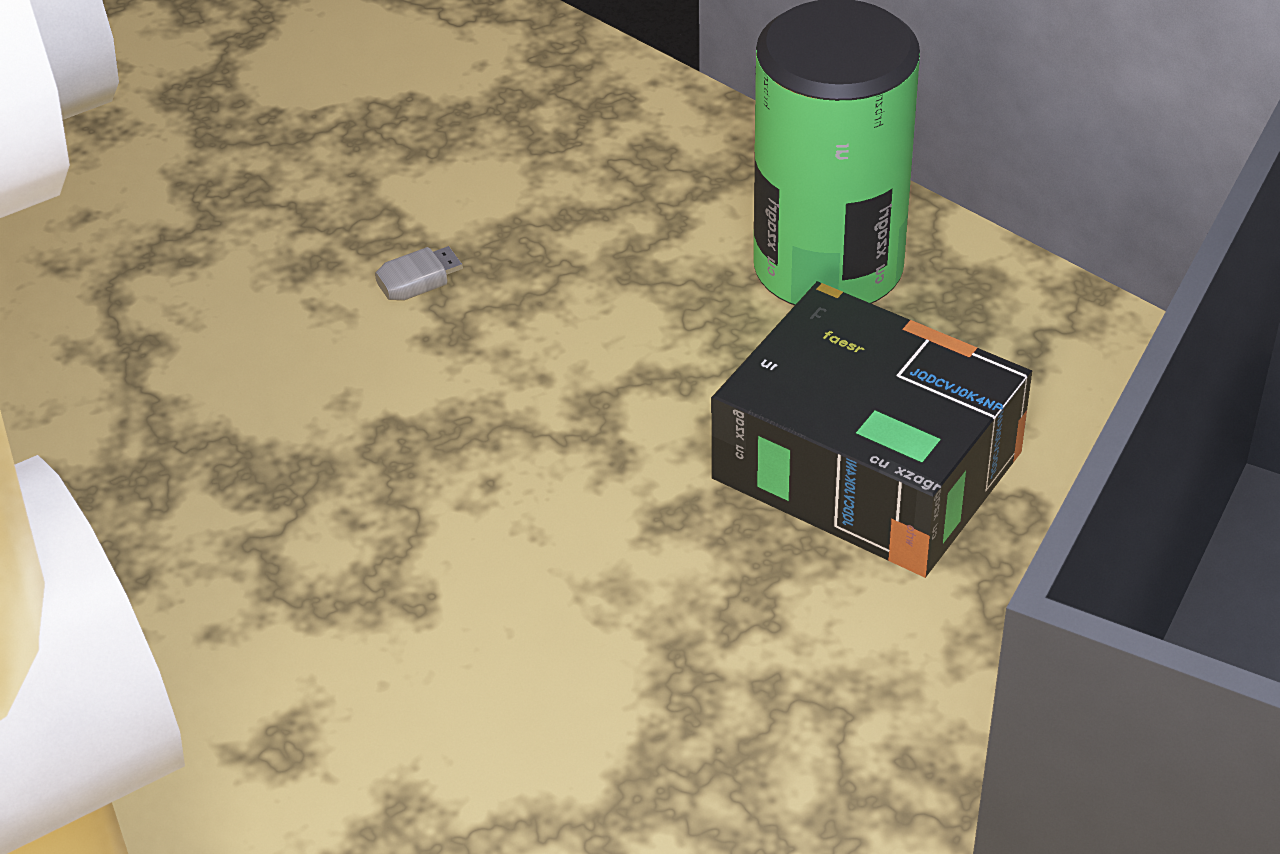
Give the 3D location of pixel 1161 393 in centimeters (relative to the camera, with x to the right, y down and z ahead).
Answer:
(15.0, -1.0, 66.6)

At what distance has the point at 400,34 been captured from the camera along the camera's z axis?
115.2 centimetres

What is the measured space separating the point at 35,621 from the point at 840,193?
1.514 ft

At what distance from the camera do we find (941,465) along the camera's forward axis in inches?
34.27

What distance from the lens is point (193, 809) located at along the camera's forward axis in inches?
32.56

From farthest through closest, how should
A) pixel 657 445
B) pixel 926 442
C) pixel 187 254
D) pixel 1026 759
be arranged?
pixel 187 254 > pixel 657 445 > pixel 926 442 > pixel 1026 759

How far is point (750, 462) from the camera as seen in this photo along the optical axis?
912 mm

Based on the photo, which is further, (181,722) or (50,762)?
(181,722)

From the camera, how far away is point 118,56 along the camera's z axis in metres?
1.145

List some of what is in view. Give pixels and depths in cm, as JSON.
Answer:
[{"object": "can", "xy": [833, 149], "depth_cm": 93.3}]

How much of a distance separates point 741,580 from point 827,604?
3.5 cm

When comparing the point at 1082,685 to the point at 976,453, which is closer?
the point at 1082,685

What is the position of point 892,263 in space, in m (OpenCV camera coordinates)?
(0.108, -0.070, 0.992)

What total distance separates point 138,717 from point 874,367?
39.3 cm

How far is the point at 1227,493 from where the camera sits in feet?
2.960

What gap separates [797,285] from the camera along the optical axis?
99.0 cm

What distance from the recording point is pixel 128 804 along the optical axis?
829 millimetres

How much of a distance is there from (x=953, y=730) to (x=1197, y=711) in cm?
25.9
